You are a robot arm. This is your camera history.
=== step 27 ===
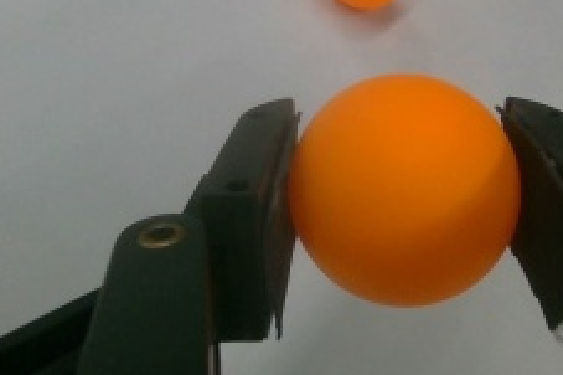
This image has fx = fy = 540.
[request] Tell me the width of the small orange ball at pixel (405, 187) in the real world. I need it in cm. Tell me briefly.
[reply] Probably around 3.4 centimeters.
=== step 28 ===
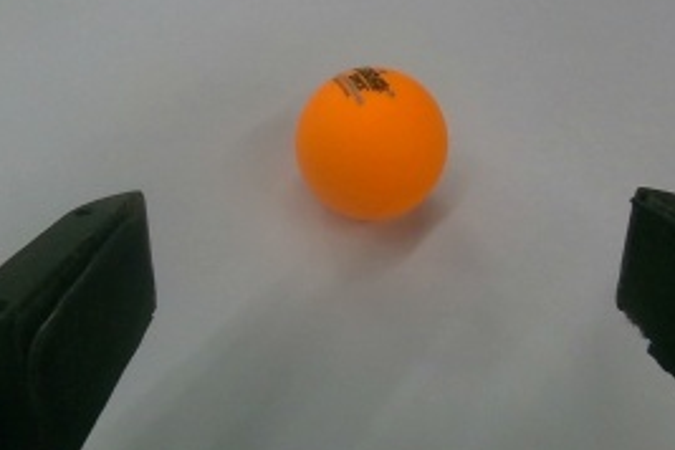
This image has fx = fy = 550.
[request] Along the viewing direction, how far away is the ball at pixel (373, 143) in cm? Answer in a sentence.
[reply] It's 13.0 centimeters away.
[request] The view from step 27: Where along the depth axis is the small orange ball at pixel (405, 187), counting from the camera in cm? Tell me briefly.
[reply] Around 7.0 centimeters.
